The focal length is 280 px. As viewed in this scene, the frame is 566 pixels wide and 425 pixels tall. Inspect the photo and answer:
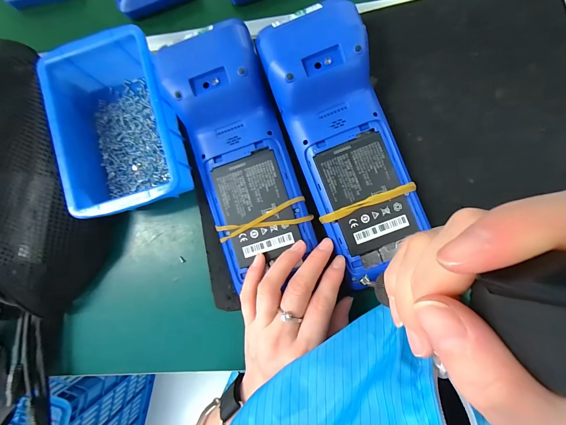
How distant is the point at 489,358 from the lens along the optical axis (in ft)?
0.255

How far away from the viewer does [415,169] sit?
246mm

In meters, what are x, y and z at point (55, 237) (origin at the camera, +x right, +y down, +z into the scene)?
(-0.195, 0.021, 0.239)

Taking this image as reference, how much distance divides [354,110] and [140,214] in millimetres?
226

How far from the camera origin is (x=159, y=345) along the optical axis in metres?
0.270

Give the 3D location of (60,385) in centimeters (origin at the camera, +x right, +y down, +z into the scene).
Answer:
(-54.3, 42.3, 68.0)

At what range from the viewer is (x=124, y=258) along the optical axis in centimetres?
28.6

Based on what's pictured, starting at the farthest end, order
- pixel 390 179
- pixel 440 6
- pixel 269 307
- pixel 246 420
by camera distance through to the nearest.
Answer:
pixel 440 6
pixel 390 179
pixel 269 307
pixel 246 420

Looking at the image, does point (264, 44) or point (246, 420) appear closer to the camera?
point (246, 420)

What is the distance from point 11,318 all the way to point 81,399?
1.911ft

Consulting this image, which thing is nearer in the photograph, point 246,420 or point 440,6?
point 246,420

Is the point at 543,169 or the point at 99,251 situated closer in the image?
the point at 543,169

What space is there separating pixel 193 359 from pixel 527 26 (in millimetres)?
423

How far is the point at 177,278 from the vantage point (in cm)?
27.9

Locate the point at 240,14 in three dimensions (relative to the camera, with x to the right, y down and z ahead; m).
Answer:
(-0.044, -0.207, 0.291)

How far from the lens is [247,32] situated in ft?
0.741

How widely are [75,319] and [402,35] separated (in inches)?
16.50

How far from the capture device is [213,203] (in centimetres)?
25.0

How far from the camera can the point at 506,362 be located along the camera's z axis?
76 mm

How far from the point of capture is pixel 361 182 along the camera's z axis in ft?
0.756

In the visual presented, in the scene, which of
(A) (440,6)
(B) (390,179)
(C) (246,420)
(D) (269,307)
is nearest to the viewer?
(C) (246,420)

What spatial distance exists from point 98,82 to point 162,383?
103.9cm

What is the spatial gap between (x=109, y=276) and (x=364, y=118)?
28.9 centimetres
